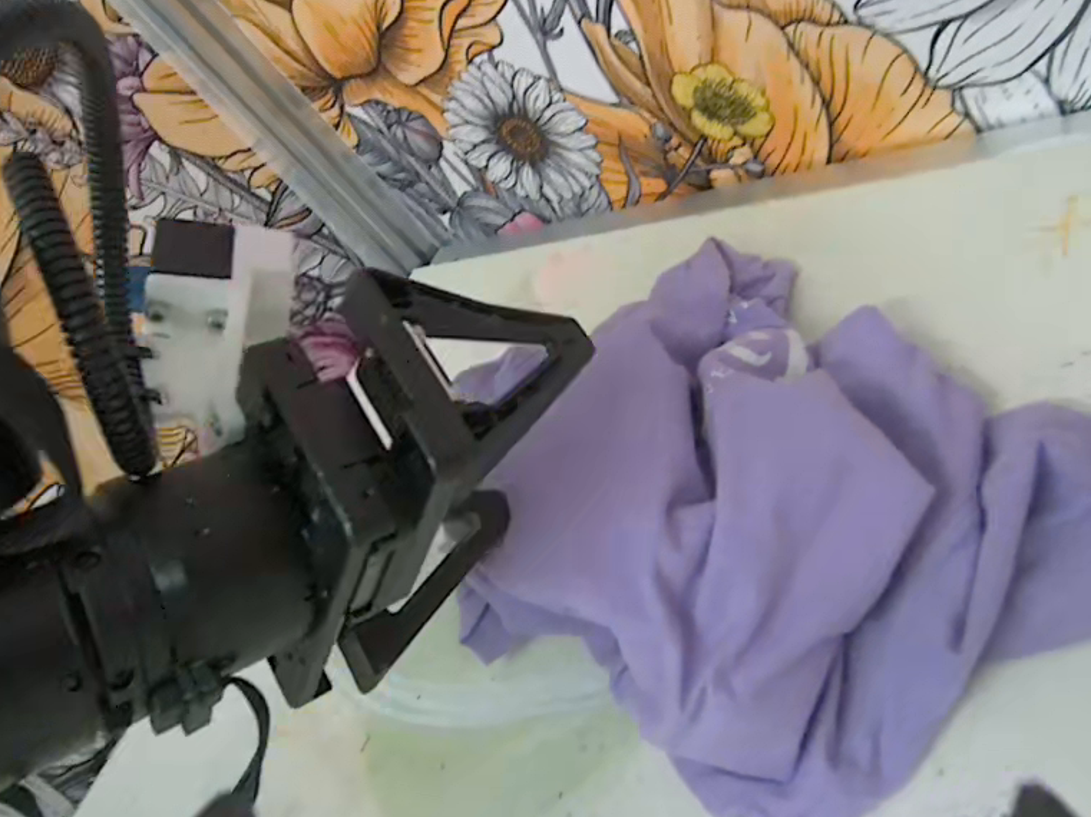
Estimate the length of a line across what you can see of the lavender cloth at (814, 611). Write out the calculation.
Physical size ≈ 17.1 cm
Edges: (692, 789), (967, 390)
Size in pixels = √((967 − 692)² + (789 − 390)²) = 485 px
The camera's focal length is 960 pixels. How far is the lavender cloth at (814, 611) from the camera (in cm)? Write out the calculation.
Depth = focal length × physical size / size in pixels = 960 × 17.1 / 485 = 33.8 cm
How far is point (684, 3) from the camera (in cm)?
54.3
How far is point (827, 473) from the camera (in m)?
0.34
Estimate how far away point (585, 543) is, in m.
0.34
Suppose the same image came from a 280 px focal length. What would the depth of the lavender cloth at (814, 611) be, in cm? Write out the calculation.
Depth = focal length × physical size / size in pixels = 280 × 17.1 / 485 = 9.9 cm
